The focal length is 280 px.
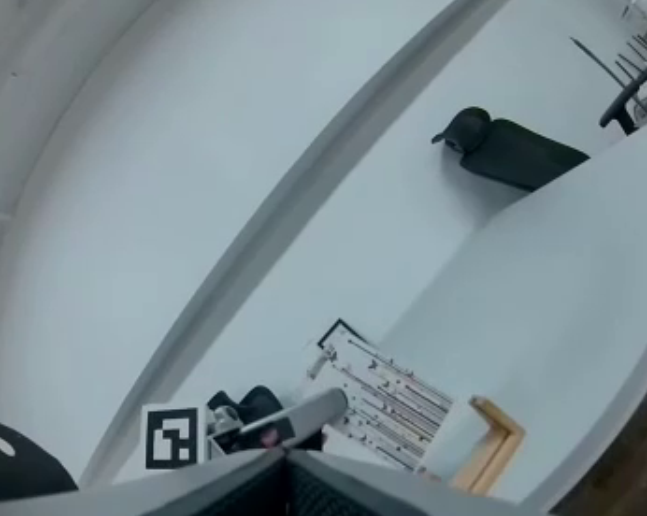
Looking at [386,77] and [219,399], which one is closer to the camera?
[219,399]

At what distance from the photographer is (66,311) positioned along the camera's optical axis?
117.2 centimetres

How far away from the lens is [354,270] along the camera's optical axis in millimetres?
1159

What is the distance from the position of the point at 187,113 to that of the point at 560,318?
57.99 inches

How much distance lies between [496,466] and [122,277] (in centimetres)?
145.8

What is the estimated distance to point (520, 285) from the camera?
0.48 m

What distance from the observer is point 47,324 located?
3.890 feet

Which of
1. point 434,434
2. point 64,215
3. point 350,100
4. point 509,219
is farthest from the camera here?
point 64,215

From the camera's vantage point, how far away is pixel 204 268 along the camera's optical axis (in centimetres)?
109.6

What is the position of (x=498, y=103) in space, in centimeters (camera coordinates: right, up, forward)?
(78.3, 71.9, 115.4)

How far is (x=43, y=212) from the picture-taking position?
1.27 meters

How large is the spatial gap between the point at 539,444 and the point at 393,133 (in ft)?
4.03

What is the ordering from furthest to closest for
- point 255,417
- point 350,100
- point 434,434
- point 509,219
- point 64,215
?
point 64,215 → point 350,100 → point 255,417 → point 509,219 → point 434,434

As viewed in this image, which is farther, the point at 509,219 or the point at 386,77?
the point at 386,77

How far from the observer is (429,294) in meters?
1.02

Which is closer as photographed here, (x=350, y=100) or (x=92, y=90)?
(x=350, y=100)

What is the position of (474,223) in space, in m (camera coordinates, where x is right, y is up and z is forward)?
(0.618, 0.158, 1.126)

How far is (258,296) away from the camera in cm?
118.7

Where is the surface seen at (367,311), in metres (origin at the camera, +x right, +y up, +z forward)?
(0.180, -0.212, 1.129)

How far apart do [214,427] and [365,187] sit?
111.5cm

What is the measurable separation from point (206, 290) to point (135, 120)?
0.96m

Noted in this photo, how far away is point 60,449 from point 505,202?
2.83 m

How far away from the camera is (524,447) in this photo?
205 millimetres
